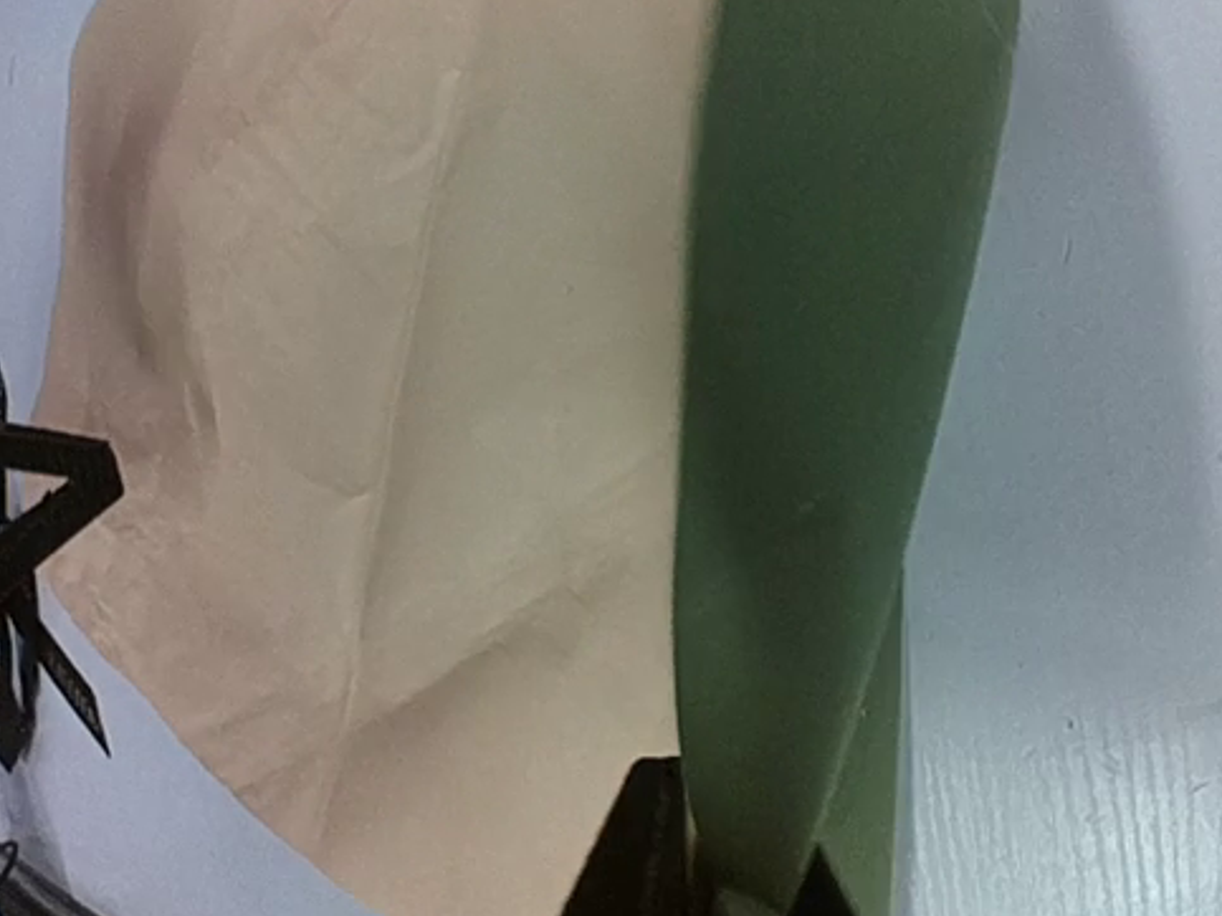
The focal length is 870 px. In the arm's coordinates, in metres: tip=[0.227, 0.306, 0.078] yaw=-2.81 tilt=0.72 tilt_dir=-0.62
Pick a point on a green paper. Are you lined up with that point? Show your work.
Green paper: at (866, 3)
Where the gripper would land, going straight down: (896, 641)
Error right in the picture: about -0.001 m
Error up in the picture: about 0.136 m
Picture right, in the arm's axes = (cos(yaw), sin(yaw)) = (cos(-2.81), sin(-2.81)) = (-0.946, -0.326)
Picture up, in the arm's axes = (-sin(yaw), cos(yaw)) = (0.326, -0.946)
Move = error right * picture right + error up * picture up = -0.001 * (-0.946, -0.326) + 0.136 * (0.326, -0.946) = (0.045, -0.128) m
New position = tip + move = (0.227, 0.306) + (0.045, -0.128) = (0.272, 0.178) m
Distance to move = sqrt(0.045^2 + (-0.128)^2) = 0.136 m
Lined up (within 0.02 m)? 0.136 >= 0.02, so no
